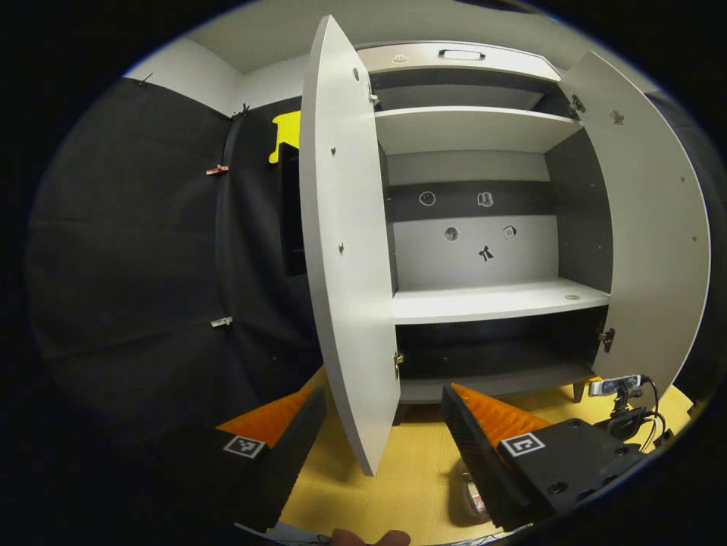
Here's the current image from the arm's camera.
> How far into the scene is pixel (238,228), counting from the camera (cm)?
roughly 94.0 cm
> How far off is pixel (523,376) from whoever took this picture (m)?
roughly 0.392 m
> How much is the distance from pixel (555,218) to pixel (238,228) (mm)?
roughly 1182 mm
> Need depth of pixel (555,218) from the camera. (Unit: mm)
roughly 530 mm
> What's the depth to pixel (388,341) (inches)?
roughly 14.0 in
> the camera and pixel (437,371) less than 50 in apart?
yes
